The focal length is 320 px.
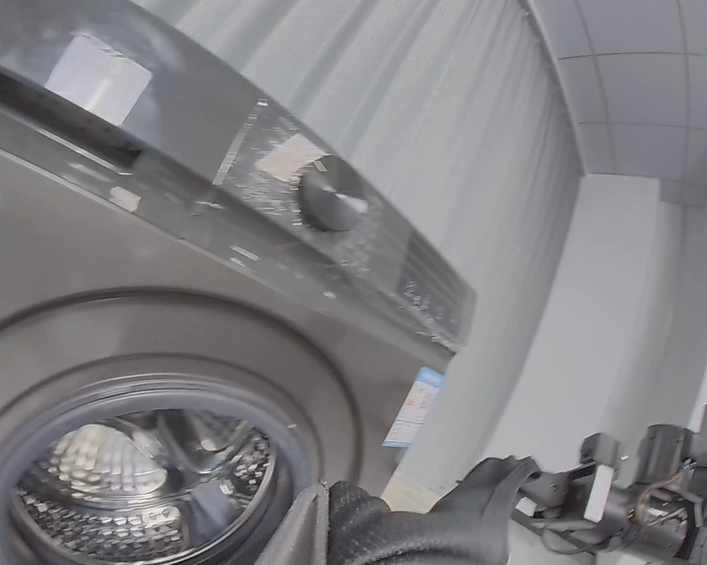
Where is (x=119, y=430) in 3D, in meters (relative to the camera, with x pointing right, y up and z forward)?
(-0.388, -0.238, 0.413)

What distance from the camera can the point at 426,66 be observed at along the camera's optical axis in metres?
1.047

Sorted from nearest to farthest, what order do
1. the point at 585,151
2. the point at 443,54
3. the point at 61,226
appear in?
the point at 61,226
the point at 443,54
the point at 585,151

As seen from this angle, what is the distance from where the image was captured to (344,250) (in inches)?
10.43

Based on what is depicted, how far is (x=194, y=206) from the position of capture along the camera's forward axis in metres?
0.188

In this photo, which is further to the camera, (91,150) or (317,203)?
(317,203)

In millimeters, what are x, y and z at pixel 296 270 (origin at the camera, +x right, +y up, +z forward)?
(-43, 10, 244)

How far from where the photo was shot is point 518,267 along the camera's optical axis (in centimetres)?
181.1

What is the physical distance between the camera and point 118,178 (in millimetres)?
157

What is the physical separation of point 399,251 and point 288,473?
0.257 meters

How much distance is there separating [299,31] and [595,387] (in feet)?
8.500

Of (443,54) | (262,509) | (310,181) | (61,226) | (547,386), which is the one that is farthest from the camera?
(547,386)

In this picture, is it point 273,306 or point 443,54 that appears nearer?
point 273,306

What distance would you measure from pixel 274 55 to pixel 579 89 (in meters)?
2.414

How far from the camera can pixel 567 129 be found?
223.9 cm

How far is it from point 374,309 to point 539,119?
2.154 m

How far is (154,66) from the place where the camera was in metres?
0.156

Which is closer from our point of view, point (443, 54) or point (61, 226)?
point (61, 226)

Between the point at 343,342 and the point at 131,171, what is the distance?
8.47 inches

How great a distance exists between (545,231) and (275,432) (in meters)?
2.330

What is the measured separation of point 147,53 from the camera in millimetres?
152

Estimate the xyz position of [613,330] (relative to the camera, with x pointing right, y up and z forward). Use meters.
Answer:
(1.923, -0.302, 1.988)

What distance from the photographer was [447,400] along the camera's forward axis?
1578 mm
